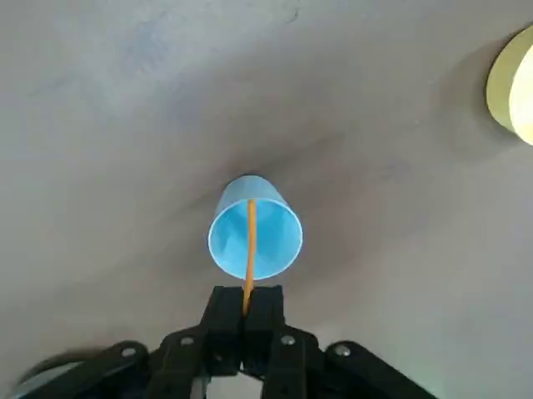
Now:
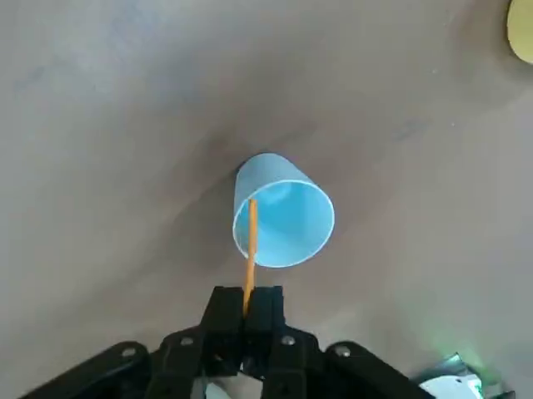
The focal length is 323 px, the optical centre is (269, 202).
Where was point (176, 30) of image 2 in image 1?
[185, 59]
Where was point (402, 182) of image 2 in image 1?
[379, 220]
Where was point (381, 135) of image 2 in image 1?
[363, 174]
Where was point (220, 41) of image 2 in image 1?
[223, 73]
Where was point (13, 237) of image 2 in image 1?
[16, 217]
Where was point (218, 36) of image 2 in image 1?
[222, 69]
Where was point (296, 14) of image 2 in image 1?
[294, 58]
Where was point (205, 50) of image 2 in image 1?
[208, 79]
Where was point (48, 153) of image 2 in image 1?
[59, 148]
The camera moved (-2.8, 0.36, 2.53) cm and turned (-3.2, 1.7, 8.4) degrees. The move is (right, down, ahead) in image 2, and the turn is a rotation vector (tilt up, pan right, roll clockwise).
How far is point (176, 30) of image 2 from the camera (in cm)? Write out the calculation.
Same point in image 1: (185, 59)
Lens distortion: small
Without the rotation = (185, 59) rotated by (3.2, -1.7, -8.4) degrees = (150, 51)
Parallax in x = 150 - 176 = -26 px
Pixels from centre = 150 - 269 = -119 px
Depth = (focal length · move right - pixels from centre · move ahead) / parallax = (323 · (-2.8) - (-119) · 2.53) / (-26) = (-904.4 - (-301.07)) / (-26) = -603.33 / (-26) = 23.2 cm
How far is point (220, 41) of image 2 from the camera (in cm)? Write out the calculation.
Same point in image 1: (223, 73)
Lens distortion: small
Without the rotation = (223, 73) rotated by (3.2, -1.7, -8.4) degrees = (192, 60)
Parallax in x = 192 - 220 = -28 px
Pixels from centre = 192 - 269 = -77 px
Depth = (focal length · move right - pixels from centre · move ahead) / parallax = (323 · (-2.8) - (-77) · 2.53) / (-28) = (-904.4 - (-194.81)) / (-28) = -709.59 / (-28) = 25.3 cm
